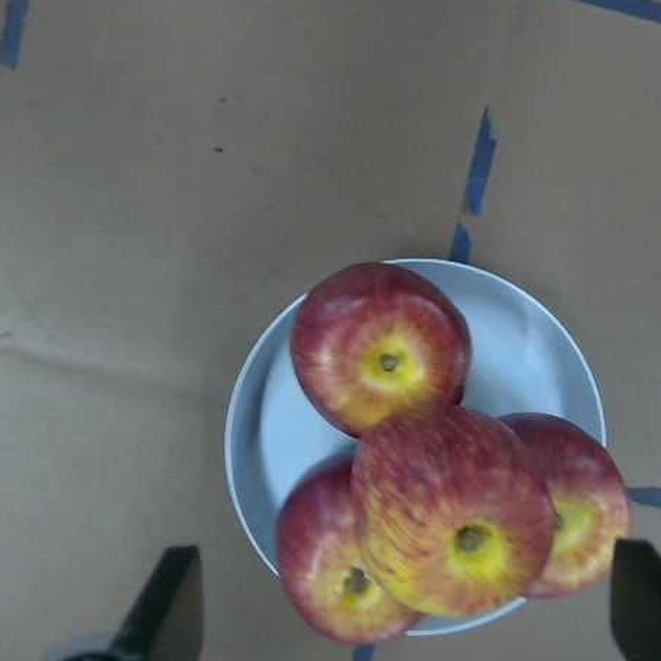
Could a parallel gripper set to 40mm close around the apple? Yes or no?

No

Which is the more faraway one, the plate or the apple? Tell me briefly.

The plate is deeper.

